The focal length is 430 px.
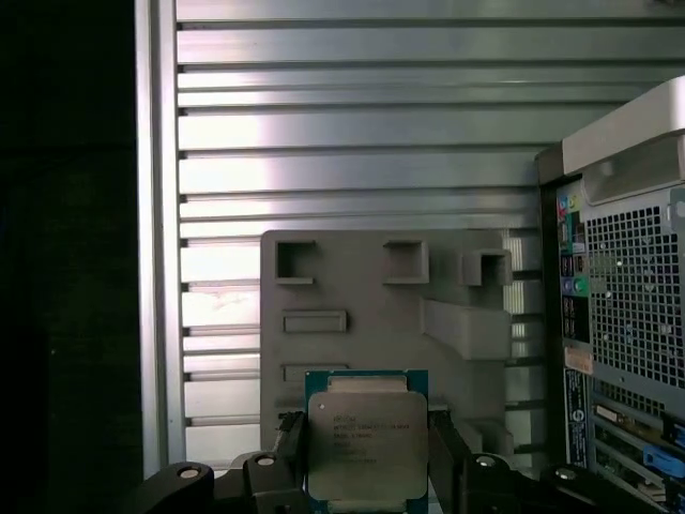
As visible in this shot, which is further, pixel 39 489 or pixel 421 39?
pixel 39 489

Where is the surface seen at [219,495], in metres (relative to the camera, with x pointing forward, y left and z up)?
(0.103, 0.030, -0.057)

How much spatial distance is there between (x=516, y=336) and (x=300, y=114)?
0.939ft

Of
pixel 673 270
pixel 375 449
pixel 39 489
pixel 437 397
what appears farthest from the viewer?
pixel 39 489

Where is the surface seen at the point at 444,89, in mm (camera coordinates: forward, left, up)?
(394, -97, 162)

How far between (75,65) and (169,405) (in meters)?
1.213

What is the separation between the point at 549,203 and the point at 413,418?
296 mm

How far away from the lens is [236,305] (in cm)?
38.1

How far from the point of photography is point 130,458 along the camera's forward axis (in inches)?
46.53

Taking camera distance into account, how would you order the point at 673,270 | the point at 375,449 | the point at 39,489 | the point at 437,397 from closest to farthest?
the point at 375,449, the point at 673,270, the point at 437,397, the point at 39,489

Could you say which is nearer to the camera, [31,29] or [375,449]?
[375,449]

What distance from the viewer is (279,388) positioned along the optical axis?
1.222 ft

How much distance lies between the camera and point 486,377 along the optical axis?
1.256 feet

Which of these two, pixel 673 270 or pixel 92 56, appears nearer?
pixel 673 270

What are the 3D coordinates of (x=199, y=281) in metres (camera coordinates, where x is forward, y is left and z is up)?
(0.382, 0.127, -0.017)

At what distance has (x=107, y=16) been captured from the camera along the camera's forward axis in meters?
1.187

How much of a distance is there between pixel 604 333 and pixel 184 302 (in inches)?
13.65

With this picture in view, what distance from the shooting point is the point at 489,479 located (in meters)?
0.104

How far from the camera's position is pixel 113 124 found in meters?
1.183

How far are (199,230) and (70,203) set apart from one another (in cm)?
103.5

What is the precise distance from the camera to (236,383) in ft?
1.243

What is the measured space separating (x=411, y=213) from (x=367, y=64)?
0.474ft

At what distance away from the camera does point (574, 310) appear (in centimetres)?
35.6
